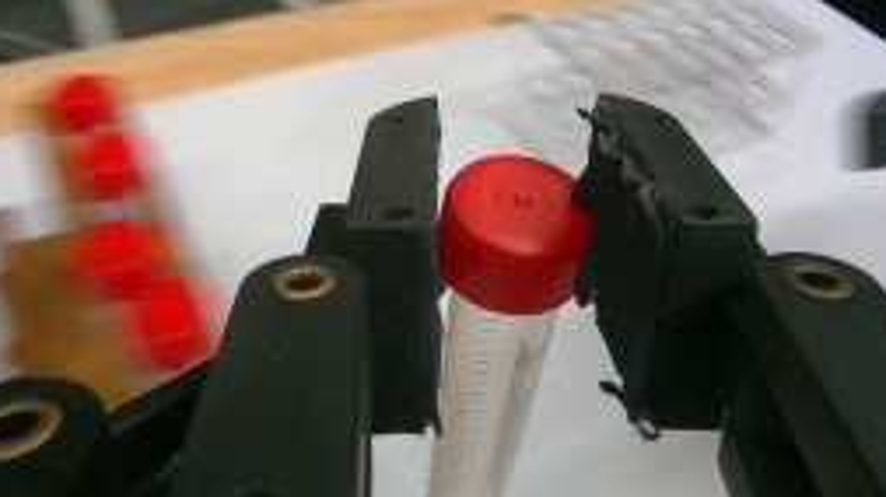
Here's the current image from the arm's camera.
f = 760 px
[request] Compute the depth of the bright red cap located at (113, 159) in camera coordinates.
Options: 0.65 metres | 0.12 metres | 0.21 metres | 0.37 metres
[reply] 0.21 metres
